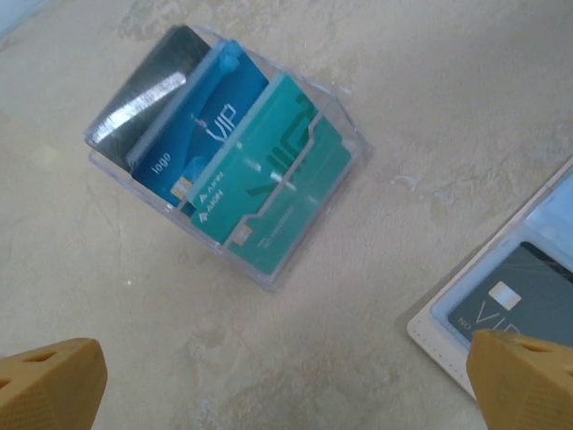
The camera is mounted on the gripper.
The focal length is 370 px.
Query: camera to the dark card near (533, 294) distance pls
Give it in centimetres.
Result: Somewhere near 16.7cm.
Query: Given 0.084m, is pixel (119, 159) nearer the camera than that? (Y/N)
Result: N
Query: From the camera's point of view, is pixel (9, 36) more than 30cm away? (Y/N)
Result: Y
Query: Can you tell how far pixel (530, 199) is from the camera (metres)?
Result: Approximately 0.185m.
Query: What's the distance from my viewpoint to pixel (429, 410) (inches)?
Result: It's about 6.6in away.
